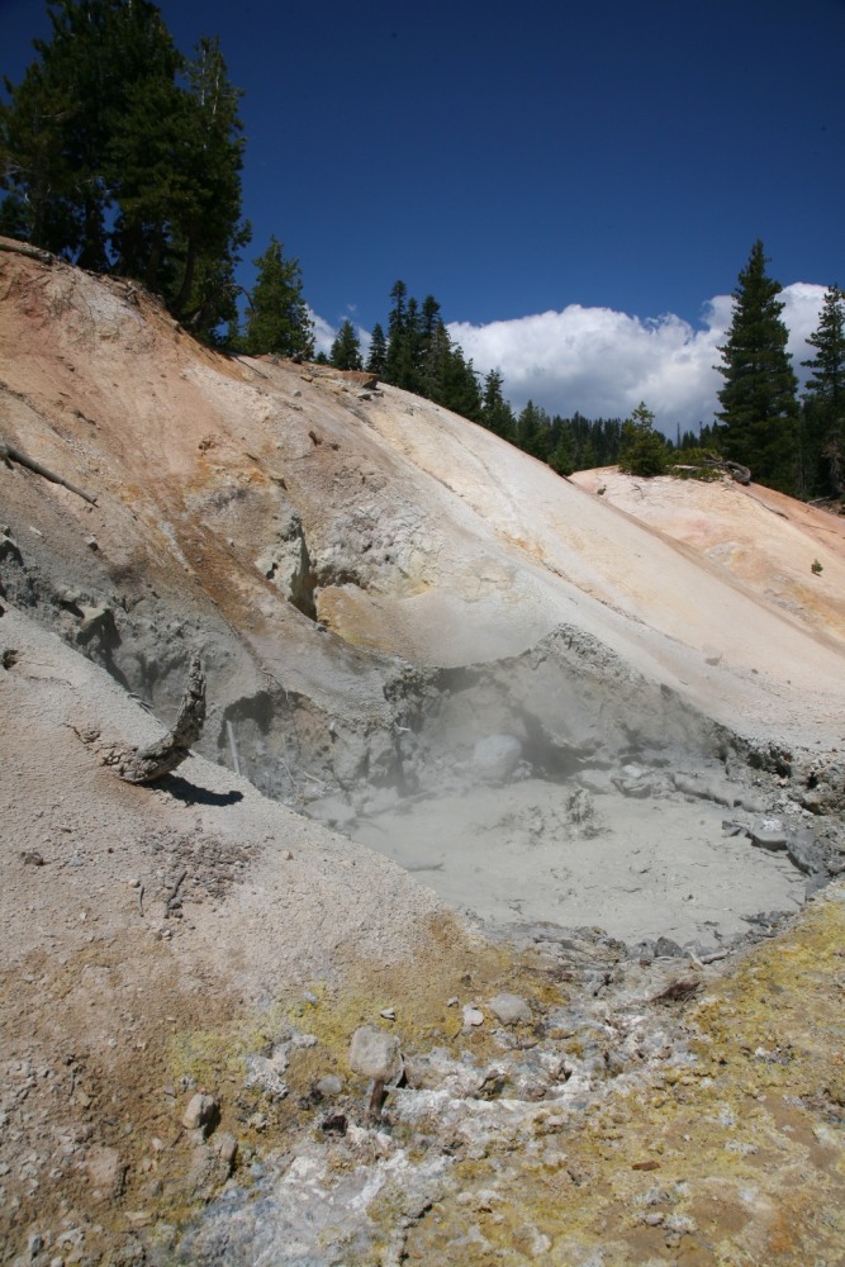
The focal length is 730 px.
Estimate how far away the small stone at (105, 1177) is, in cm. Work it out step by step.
Opposite edges: (105, 1148), (105, 1199)
True size ≈ 31.9 cm
Size in the image = 1199 - 1148 = 51 px
Distance from the camera = focal length · true size / size in the image = 730 · 31.9 / 51 = 456.6 cm
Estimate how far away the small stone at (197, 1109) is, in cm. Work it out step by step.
Opposite edges: (183, 1112), (218, 1112)
True size ≈ 23.9 cm
Size in the image = 218 - 183 = 35 px
Distance from the camera = focal length · true size / size in the image = 730 · 23.9 / 35 = 498.5 cm
